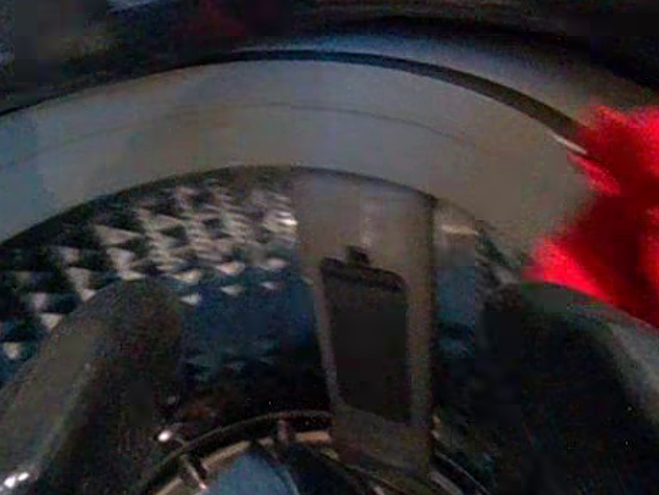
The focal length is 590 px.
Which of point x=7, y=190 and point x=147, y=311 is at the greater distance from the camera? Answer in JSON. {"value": "point x=7, y=190"}
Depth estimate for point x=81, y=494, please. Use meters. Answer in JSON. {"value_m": 0.063}
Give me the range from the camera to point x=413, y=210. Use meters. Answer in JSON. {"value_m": 0.338}
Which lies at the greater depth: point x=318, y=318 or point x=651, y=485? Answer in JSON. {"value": "point x=318, y=318"}
